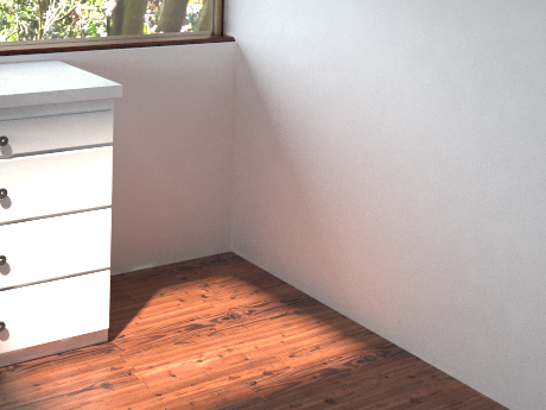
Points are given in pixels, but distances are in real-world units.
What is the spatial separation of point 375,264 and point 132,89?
120 cm

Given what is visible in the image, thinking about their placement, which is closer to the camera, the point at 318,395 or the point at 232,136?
the point at 318,395

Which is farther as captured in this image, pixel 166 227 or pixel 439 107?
pixel 166 227

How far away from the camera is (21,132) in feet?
11.0

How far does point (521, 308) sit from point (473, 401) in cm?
35

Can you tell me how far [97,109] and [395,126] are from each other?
3.29ft

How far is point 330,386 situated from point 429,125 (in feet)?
2.86

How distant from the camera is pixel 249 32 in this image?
4.29 m

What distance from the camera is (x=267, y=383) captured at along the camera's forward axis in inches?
137

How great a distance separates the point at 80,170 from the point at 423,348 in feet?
4.20

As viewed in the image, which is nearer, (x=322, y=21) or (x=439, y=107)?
(x=439, y=107)

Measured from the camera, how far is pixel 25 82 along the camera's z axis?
3498 millimetres

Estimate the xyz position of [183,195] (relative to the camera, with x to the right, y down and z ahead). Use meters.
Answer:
(-0.37, -0.04, 4.43)

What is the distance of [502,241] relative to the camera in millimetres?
3220

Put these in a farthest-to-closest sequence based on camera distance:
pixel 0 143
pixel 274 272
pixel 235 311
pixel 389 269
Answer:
pixel 274 272 → pixel 235 311 → pixel 389 269 → pixel 0 143

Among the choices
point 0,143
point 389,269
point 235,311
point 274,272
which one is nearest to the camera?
point 0,143

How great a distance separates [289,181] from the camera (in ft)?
13.7

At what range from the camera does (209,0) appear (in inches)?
171

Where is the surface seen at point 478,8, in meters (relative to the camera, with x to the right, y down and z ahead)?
(0.64, -0.59, 3.14)

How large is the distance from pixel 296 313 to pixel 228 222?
2.38 feet

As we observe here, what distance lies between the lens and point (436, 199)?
11.3 feet

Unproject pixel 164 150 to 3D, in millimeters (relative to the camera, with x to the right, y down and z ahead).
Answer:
(-442, -224, 4327)

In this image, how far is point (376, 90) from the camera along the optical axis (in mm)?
3629
